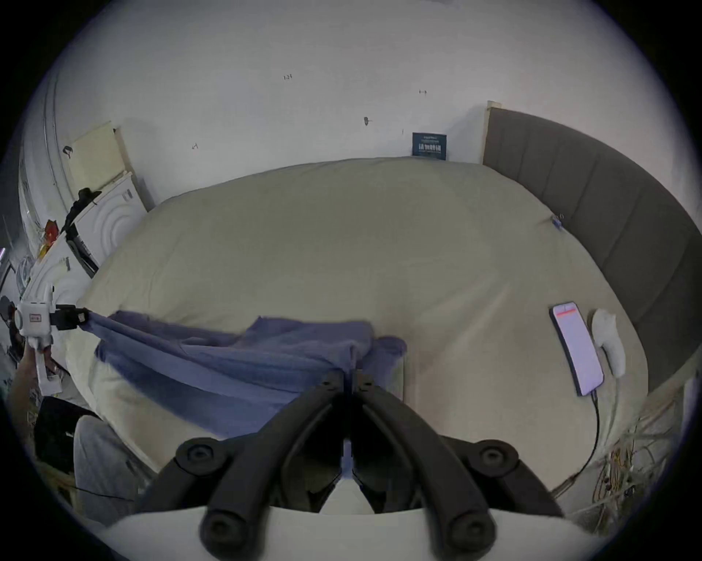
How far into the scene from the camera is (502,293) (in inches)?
11.01

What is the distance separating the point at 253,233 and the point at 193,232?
10.96 inches

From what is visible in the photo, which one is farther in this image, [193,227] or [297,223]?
[193,227]

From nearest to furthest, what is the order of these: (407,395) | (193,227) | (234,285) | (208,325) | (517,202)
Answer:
(407,395) < (208,325) < (234,285) < (517,202) < (193,227)

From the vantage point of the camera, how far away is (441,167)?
700mm

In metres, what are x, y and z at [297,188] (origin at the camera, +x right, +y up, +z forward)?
(-0.184, 0.316, 0.647)

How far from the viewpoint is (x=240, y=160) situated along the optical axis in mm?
918

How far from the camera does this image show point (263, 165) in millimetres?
951

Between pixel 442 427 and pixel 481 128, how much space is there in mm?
1208

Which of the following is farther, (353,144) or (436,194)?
(353,144)

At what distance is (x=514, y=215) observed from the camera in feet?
1.334

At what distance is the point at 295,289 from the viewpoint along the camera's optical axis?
0.329 metres

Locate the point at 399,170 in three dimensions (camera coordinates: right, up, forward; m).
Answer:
(0.179, 0.410, 0.689)

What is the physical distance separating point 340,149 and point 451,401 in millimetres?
1074

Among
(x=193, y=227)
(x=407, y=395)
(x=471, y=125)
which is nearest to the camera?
(x=407, y=395)

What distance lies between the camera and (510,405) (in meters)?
0.175

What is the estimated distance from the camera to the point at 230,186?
0.848 m

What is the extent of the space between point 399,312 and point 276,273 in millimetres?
223

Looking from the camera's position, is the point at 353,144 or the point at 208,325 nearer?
the point at 208,325

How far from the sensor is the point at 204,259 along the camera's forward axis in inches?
16.35

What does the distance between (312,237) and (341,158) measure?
29.00 inches

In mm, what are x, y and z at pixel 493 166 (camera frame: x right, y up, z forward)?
(633, 511, 693)

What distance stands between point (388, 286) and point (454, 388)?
173mm
